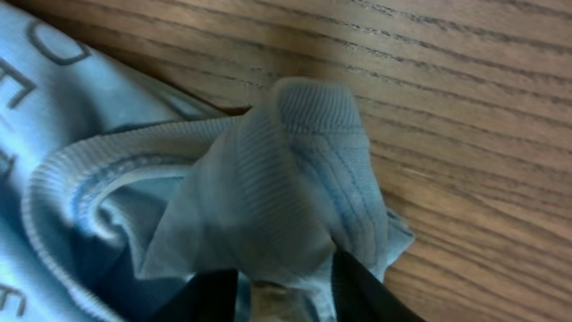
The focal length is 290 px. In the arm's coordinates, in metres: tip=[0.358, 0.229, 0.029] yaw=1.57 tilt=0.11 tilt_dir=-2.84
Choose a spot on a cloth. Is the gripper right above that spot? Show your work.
Cloth: pixel (159, 190)
Where the gripper would land: (282, 266)
Offset right in the picture ≈ -0.050 m
Offset up in the picture ≈ 0.015 m
Picture right, in the arm's axes = (cos(yaw), sin(yaw)) = (cos(1.57), sin(1.57)) = (0.001, 1.000)
Picture up, in the arm's axes = (-sin(yaw), cos(yaw)) = (-1.000, 0.001)
Move = offset right · picture right + offset up · picture up = -0.050 · (0.001, 1.000) + 0.015 · (-1.000, 0.001) = (-0.015, -0.050) m
Goal = tip + move = (0.358, 0.229) + (-0.015, -0.050) = (0.343, 0.179) m
Length of the move = √((-0.015)² + (-0.050)²) = 0.052 m
Lined up (within 0.02 m)? 0.052 ≥ 0.02, so no
